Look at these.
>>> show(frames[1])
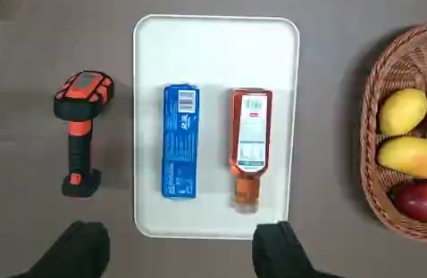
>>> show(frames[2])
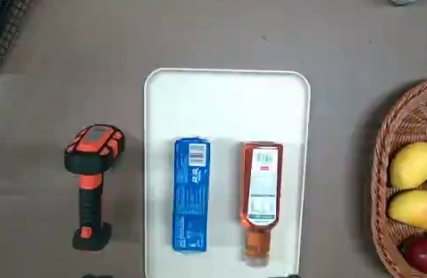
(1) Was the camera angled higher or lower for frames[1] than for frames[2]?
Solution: lower
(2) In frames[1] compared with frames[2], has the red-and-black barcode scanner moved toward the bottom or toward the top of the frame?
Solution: toward the top
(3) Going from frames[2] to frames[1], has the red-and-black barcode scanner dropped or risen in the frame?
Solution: risen
